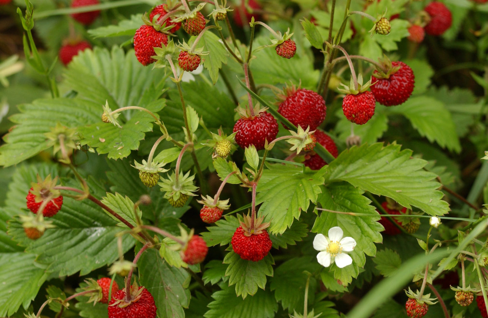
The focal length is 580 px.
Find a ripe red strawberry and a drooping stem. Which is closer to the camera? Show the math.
Ripe red strawberry: pixel (302, 108), depth ≈ 18.1 cm
Drooping stem: pixel (131, 271), depth ≈ 15.8 cm
Comparison: 15.8 < 18.1
Answer: drooping stem
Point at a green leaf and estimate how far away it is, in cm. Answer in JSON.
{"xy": [389, 176], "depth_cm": 18.4}
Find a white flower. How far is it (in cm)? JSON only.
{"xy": [334, 248], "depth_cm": 16.9}
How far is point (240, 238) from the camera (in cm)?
16.2
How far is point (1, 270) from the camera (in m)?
0.199
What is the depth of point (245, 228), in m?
0.164
